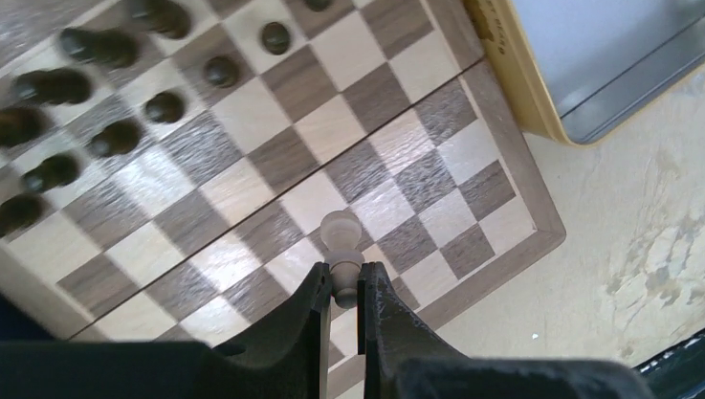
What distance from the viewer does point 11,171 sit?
0.677ft

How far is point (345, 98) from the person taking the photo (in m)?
0.223

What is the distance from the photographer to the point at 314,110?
222 millimetres

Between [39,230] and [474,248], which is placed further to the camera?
[474,248]

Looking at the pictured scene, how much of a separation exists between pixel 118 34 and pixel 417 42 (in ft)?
0.470

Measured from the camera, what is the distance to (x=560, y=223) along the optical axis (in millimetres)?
275

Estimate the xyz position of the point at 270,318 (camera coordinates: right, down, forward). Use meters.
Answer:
(-0.018, 0.027, 0.093)

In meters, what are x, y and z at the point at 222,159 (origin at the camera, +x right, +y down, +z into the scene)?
(-0.068, -0.021, 0.222)

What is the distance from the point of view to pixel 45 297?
8.96 inches

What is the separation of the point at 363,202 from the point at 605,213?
0.204 metres

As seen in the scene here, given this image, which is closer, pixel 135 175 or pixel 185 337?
pixel 135 175

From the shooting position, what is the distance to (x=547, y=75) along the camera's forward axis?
263 mm

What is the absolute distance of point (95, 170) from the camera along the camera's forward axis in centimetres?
21.3

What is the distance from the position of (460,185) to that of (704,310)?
31.1 cm

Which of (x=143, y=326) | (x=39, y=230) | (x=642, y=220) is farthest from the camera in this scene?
(x=642, y=220)

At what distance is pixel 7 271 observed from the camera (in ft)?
0.723

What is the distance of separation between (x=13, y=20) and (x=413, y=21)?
0.184 metres
